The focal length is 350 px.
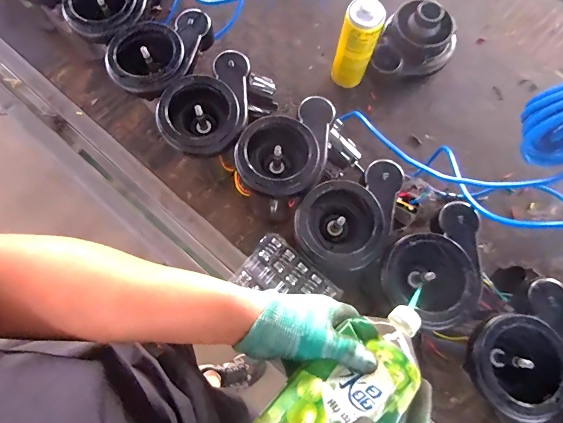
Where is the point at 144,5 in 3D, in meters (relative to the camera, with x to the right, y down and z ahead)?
(-0.213, -0.320, 0.539)

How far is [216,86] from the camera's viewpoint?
50.6cm

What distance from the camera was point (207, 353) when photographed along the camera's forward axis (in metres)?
1.243

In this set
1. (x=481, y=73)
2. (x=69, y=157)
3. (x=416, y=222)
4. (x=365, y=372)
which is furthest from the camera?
(x=69, y=157)

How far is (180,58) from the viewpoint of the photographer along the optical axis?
505 millimetres

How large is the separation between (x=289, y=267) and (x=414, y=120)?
0.393m

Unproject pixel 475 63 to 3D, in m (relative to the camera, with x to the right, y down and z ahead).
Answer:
(0.415, -0.318, 0.740)

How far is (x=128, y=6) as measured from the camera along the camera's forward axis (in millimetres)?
526

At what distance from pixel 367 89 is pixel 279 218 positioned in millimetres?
332

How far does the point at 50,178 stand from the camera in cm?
166.6

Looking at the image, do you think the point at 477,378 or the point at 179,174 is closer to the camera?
the point at 477,378

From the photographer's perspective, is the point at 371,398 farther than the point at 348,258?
No

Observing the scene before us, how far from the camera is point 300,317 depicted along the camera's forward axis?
1.076 feet

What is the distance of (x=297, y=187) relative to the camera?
0.462 metres

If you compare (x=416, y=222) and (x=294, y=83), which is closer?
(x=416, y=222)

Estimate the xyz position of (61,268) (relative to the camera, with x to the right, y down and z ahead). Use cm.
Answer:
(-18.4, 4.7, 28.9)

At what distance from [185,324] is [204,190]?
14.49 inches

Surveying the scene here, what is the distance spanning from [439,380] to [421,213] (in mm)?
300

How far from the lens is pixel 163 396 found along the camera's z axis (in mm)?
380

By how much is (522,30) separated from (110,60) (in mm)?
833

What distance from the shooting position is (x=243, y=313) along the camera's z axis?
0.326m

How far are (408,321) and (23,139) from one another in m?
1.791

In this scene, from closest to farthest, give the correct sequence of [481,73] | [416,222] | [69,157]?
1. [416,222]
2. [481,73]
3. [69,157]
